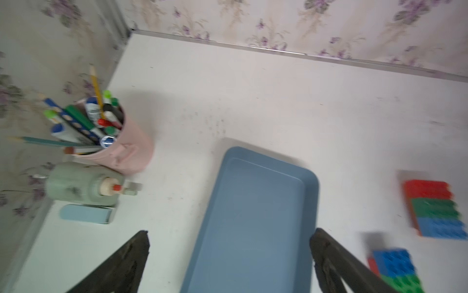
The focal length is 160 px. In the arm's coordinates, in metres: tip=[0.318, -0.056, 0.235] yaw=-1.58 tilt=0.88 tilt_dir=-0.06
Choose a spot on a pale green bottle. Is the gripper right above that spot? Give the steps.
Pale green bottle: at (76, 182)
Going straight down, the gripper lands at: (223, 225)
Offset right in the picture ≈ -0.216 m
Offset up in the picture ≈ 0.055 m
Picture right, in the arm's axes = (cos(yaw), sin(yaw)) = (cos(-1.58), sin(-1.58)) = (-0.009, -1.000)
Picture up, in the arm's axes = (-sin(yaw), cos(yaw)) = (1.000, -0.009)
Move = offset right * picture right + offset up * picture up = -0.216 * (-0.009, -1.000) + 0.055 * (1.000, -0.009) = (0.057, 0.216) m
Goal = tip + move = (0.318, -0.056) + (0.057, 0.216) = (0.375, 0.160) m
Length of the move = sqrt(0.057^2 + 0.216^2) = 0.223 m
Lined up (within 0.02 m)? 0.223 >= 0.02, so no
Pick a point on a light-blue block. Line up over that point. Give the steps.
Light-blue block: at (86, 214)
Going straight down, the gripper lands at: (223, 225)
Offset right in the picture ≈ -0.225 m
Offset up in the picture ≈ 0.017 m
Picture right, in the arm's axes = (cos(yaw), sin(yaw)) = (cos(-1.58), sin(-1.58)) = (-0.009, -1.000)
Picture up, in the arm's axes = (-sin(yaw), cos(yaw)) = (1.000, -0.009)
Move = offset right * picture right + offset up * picture up = -0.225 * (-0.009, -1.000) + 0.017 * (1.000, -0.009) = (0.019, 0.225) m
Goal = tip + move = (0.318, -0.056) + (0.019, 0.225) = (0.337, 0.169) m
Length of the move = sqrt(0.019^2 + 0.225^2) = 0.226 m
Lined up to begin with (within 0.02 m)? 0.226 >= 0.02, so no
